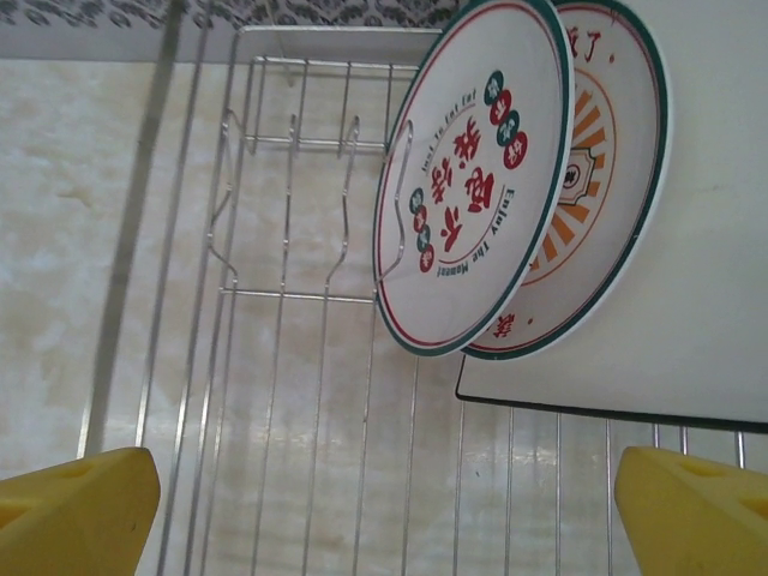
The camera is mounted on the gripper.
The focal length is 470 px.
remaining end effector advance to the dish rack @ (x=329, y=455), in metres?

About 0.166 m.

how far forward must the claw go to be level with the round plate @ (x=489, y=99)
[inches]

Roughly 7.0 in.

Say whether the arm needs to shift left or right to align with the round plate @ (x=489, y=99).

Hmm, right.

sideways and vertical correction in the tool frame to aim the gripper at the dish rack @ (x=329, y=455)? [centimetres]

Move the gripper 3.6 cm left and 16.1 cm down.

